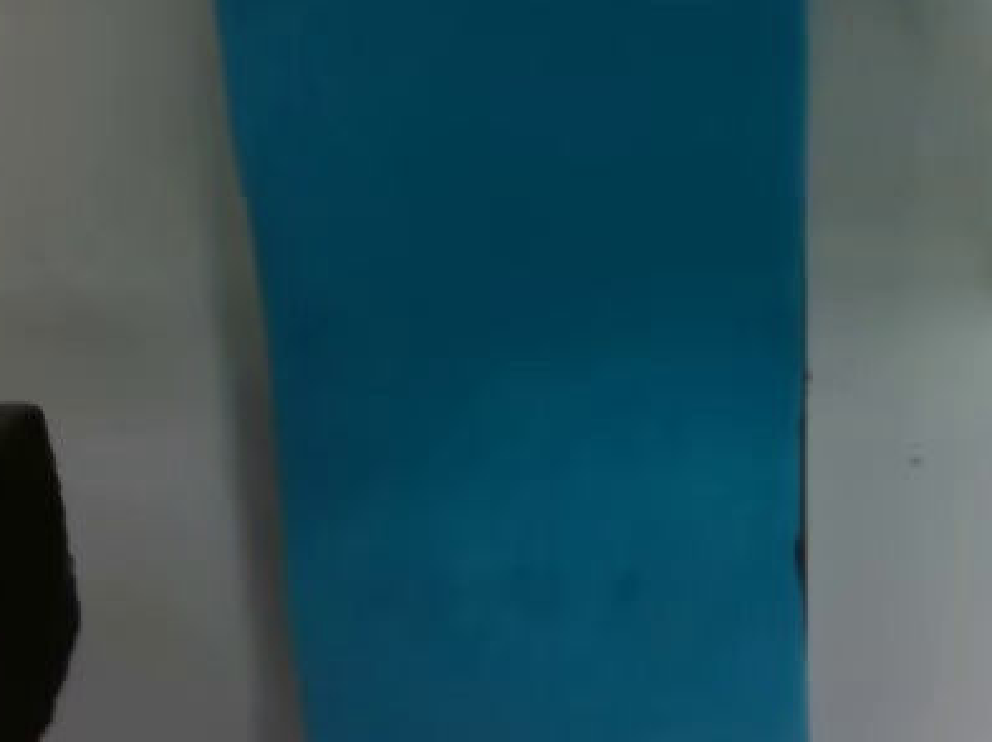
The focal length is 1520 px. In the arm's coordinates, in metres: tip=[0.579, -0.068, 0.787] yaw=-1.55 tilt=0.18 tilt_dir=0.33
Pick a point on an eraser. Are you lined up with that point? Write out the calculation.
Eraser: pixel (528, 311)
Where the gripper would land: (708, 438)
Gap right in the image ≈ -0.016 m
Gap up in the image ≈ 0.012 m
Image right, in the arm's axes = (cos(yaw), sin(yaw)) = (cos(-1.55), sin(-1.55)) = (0.021, -1.000)
Image up, in the arm's axes = (-sin(yaw), cos(yaw)) = (1.000, 0.021)
Move = gap right × image right + gap up × image up = -0.016 × (0.021, -1.000) + 0.012 × (1.000, 0.021) = (0.012, 0.016) m
New position = tip + move = (0.579, -0.068) + (0.012, 0.016) = (0.591, -0.052) m
Distance to move = √(0.012² + 0.016²) = 0.02000 m
Lined up (within 0.02 m)? 0.02000 ≥ 0.02, so no
